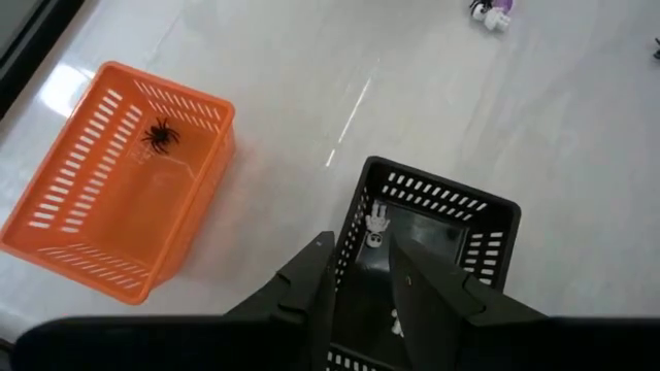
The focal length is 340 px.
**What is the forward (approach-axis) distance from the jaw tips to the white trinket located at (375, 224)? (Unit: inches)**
5.7

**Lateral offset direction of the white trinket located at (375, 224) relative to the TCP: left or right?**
right

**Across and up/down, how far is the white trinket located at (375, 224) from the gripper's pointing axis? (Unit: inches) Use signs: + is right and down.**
0.9, 2.5

